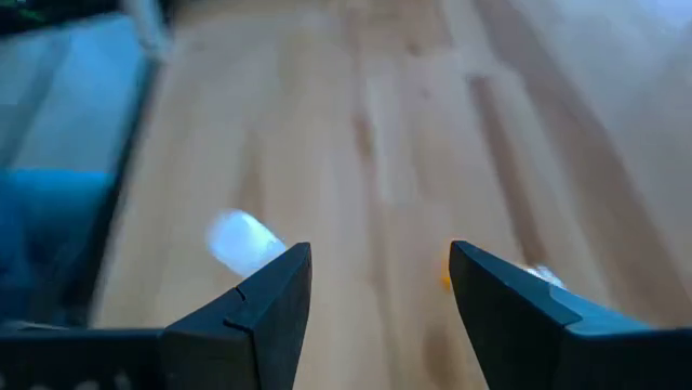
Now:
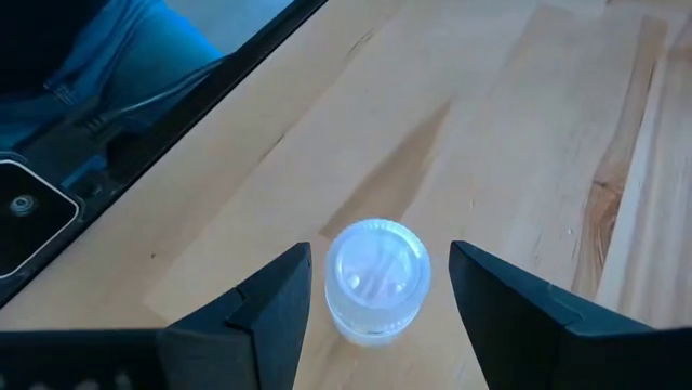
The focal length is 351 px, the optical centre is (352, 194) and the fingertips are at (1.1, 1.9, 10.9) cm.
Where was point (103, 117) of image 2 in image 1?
[49, 268]
